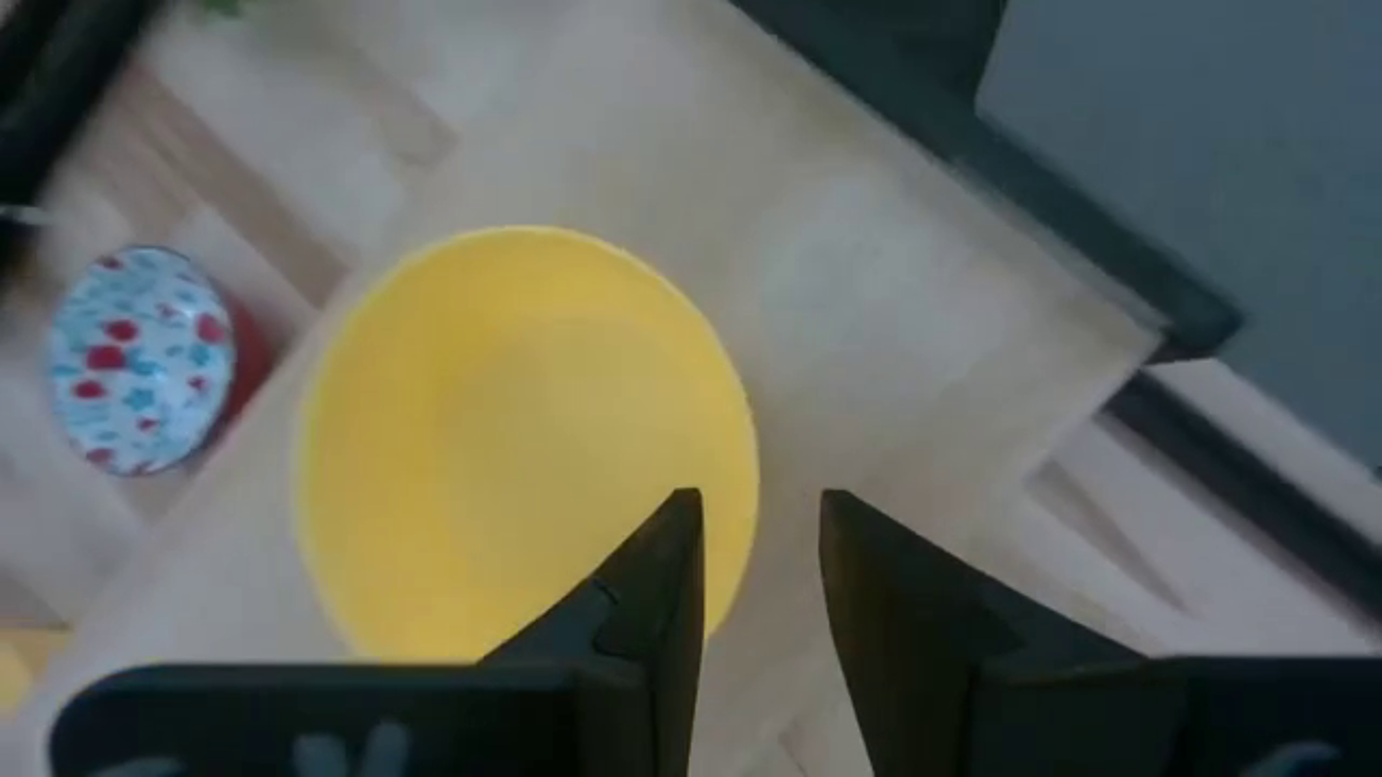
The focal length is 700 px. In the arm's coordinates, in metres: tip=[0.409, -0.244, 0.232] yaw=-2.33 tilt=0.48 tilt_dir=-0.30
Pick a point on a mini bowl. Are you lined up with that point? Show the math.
Mini bowl: at (141, 333)
Where the gripper would land: (804, 477)
Error right in the image ≈ -0.381 m
Error up in the image ≈ 0.070 m
Image right, in the arm's axes = (cos(yaw), sin(yaw)) = (cos(-2.33), sin(-2.33)) = (-0.688, -0.725)
Image up, in the arm's axes = (-sin(yaw), cos(yaw)) = (0.725, -0.688)
Move = error right * image right + error up * image up = -0.381 * (-0.688, -0.725) + 0.070 * (0.725, -0.688) = (0.313, 0.228) m
Target = tip + move = (0.409, -0.244) + (0.313, 0.228) = (0.722, -0.016) m
Distance to move = sqrt(0.313^2 + 0.228^2) = 0.387 m
Lined up (within 0.02 m)? 0.387 >= 0.02, so no
